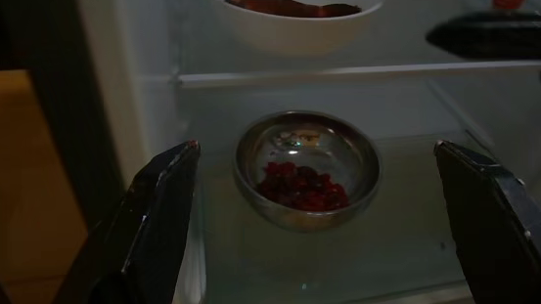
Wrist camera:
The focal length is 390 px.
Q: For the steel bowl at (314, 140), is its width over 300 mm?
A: no
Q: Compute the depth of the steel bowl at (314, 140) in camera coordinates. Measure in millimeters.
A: 501 mm
